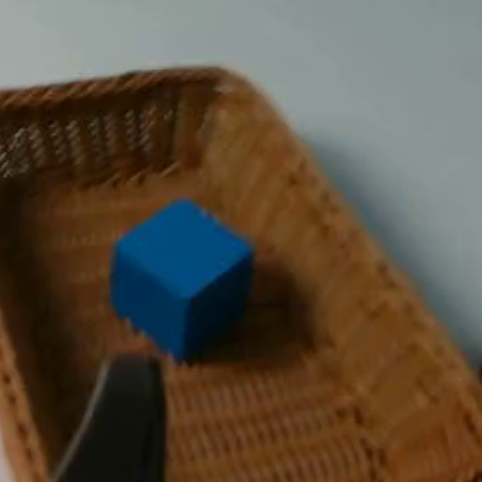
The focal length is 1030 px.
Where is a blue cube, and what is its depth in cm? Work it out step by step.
Pixel: (181, 274)
Opposite edges: (138, 330), (224, 224)
Size in pixels = sqrt((224 - 138)**2 + (330 - 224)**2) = 136 px
Actual size ~ 6.8 cm
Distance from the camera = focal length * actual size / size in pixels = 1030 * 6.8 / 136 = 51.5 cm
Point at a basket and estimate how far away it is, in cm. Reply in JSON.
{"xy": [78, 90], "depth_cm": 59.1}
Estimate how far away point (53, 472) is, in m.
0.414
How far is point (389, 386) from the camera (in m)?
0.478
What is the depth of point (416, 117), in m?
0.695
